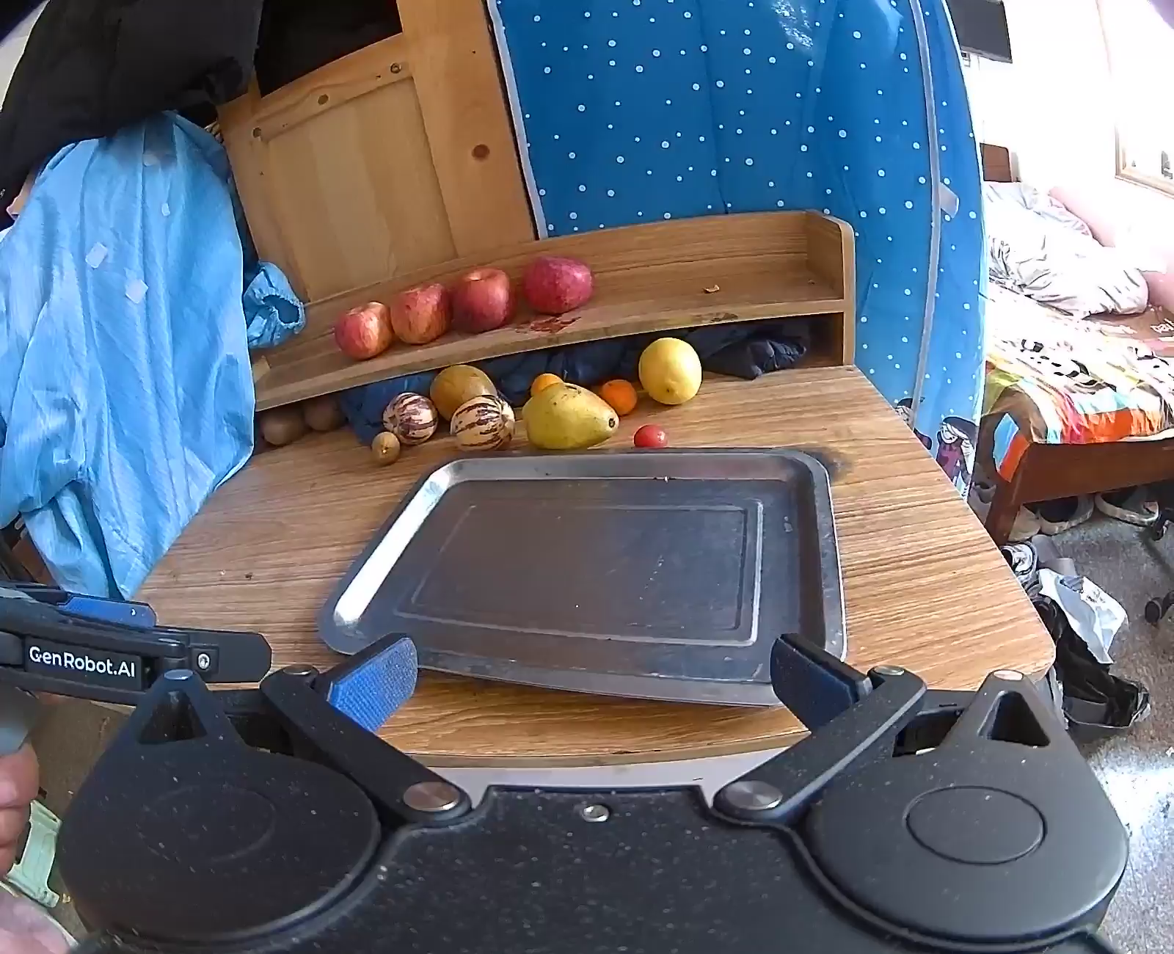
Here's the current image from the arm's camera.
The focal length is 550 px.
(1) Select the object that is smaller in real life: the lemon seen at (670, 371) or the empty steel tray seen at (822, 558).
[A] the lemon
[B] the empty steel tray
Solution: [A]
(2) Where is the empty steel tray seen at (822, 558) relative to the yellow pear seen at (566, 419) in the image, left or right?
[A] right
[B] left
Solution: [A]
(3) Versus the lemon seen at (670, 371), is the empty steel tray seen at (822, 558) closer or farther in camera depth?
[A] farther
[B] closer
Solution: [B]
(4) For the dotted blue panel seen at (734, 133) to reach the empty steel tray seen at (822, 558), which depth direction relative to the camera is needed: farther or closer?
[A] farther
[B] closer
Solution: [B]
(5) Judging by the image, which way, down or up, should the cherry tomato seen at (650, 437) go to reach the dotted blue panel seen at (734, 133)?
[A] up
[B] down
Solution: [A]
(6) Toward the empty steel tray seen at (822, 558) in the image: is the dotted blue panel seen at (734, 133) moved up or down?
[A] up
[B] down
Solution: [B]
